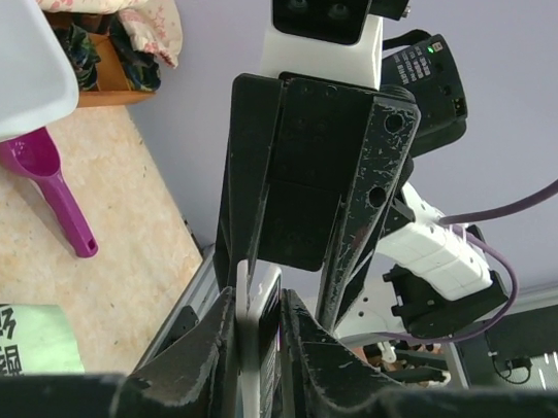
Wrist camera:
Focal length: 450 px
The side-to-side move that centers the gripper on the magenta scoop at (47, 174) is 23.6 centimetres left.
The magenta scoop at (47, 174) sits 49.1 centimetres from the camera.
